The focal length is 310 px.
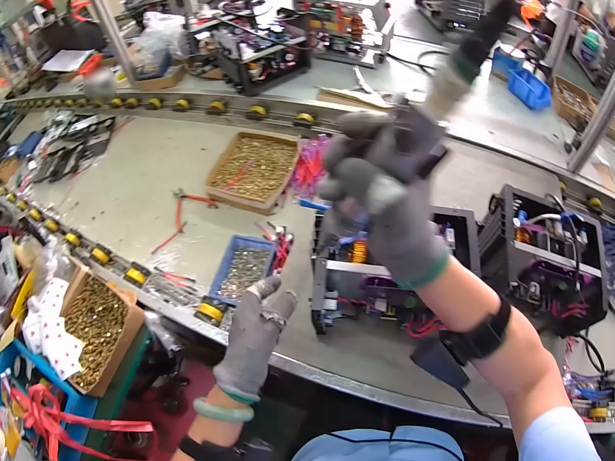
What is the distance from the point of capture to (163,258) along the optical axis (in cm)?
69.6

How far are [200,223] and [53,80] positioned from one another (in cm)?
152.9

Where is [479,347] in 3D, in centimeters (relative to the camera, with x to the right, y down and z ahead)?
(16.0, 10.8, 24.4)

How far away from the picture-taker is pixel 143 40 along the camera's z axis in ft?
3.365

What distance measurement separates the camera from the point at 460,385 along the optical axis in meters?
0.267

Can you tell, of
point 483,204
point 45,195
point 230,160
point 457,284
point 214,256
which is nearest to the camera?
point 457,284

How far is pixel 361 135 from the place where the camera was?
21.4cm

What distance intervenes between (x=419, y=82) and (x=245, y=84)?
1.725ft

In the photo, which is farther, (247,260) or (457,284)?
(247,260)

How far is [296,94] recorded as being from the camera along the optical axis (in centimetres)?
82.5

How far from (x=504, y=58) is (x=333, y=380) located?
42.15 inches

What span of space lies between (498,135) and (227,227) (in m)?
0.756

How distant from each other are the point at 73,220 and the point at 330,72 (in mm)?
929

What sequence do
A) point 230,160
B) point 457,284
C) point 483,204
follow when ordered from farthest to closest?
1. point 230,160
2. point 483,204
3. point 457,284

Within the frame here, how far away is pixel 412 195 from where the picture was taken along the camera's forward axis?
0.666 ft

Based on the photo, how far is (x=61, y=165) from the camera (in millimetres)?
913

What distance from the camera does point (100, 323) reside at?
1.659ft

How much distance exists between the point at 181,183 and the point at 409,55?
83.7cm

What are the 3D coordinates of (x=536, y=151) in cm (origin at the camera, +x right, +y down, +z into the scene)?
(63.0, -21.2, 66.7)

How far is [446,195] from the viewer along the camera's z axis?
608 millimetres

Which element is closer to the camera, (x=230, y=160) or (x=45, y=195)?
(x=230, y=160)

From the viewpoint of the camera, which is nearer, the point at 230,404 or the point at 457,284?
the point at 457,284

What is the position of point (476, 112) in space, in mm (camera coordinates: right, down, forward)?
(497, -341, 770)
